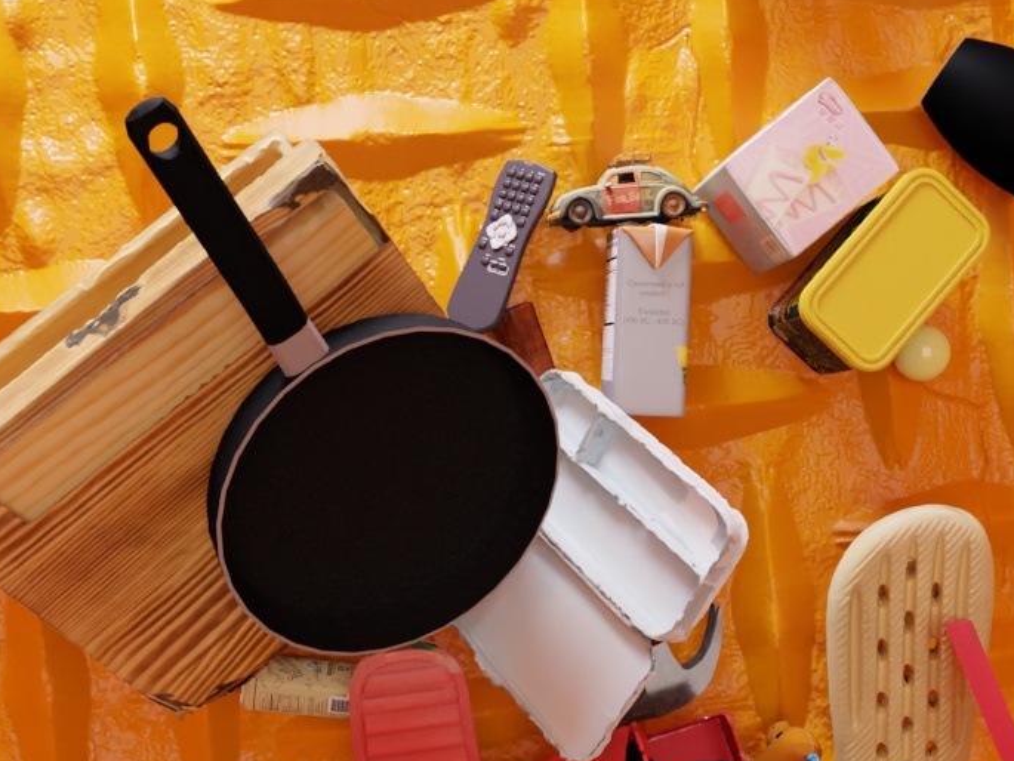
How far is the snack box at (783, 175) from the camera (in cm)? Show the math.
Endpoints: (727, 241), (869, 124)
Physical size ≈ 12.4 cm
Size in the image = √((869 − 727)² + (241 − 124)²) = 184 px
Focal length ≈ 1360 px
Distance = focal length × physical size / size in the image = 1360 × 12.4 / 184 = 91.7 cm
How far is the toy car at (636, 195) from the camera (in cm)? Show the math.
Endpoints: (549, 215), (705, 204)
Physical size ≈ 10.6 cm
Size in the image = √((705 − 549)² + (215 − 204)²) = 156 px
Distance = focal length × physical size / size in the image = 1360 × 10.6 / 156 = 92.4 cm
